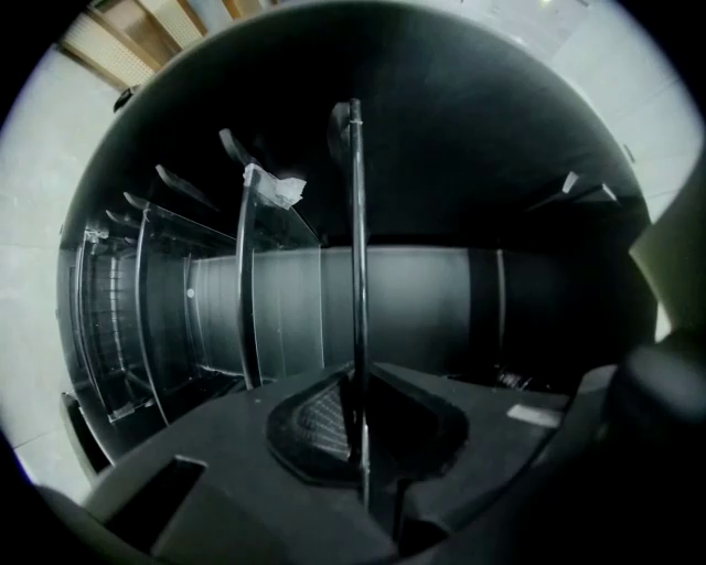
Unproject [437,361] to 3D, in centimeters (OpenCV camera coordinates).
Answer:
(17.2, 16.8, 30.8)

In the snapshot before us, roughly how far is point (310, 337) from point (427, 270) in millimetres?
262

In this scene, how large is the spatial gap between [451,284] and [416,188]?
0.24 meters

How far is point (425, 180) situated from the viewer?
0.13m

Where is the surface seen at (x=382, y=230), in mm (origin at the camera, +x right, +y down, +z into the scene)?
(43, -82, 258)

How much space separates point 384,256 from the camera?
318 mm

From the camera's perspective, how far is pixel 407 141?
3.45 inches

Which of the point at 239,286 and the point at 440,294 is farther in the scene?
the point at 440,294

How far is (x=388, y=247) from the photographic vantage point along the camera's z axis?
317 millimetres

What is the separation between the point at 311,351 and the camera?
30.1cm

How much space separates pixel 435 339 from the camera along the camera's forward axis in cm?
31.1

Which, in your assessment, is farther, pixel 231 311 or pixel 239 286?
pixel 231 311

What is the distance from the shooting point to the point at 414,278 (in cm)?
31.6

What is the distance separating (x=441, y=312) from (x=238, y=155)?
37.3 centimetres

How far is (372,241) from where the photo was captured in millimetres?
304

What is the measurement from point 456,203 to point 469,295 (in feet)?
0.75

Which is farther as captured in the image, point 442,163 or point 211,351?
point 211,351

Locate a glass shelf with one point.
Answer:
(355, 277)
